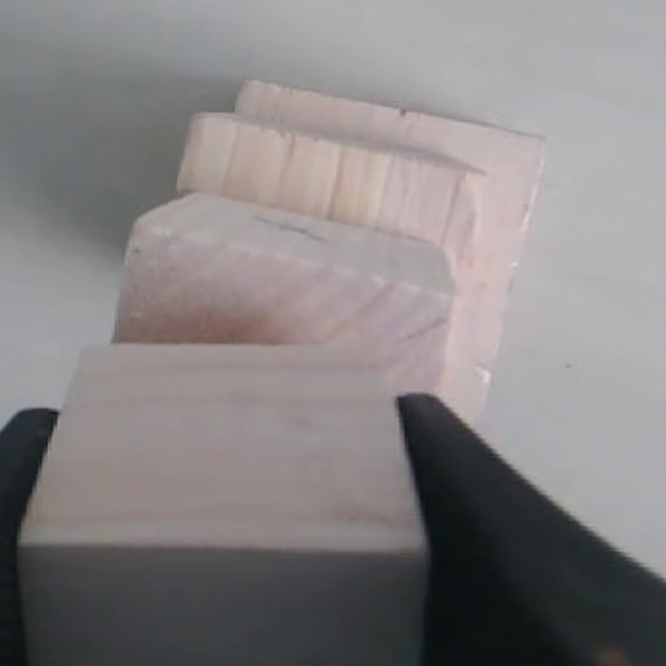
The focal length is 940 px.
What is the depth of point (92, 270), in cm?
34.5
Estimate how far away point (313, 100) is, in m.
0.24
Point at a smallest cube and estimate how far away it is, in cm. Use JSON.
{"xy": [224, 544], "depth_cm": 9.6}
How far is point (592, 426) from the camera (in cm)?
31.9
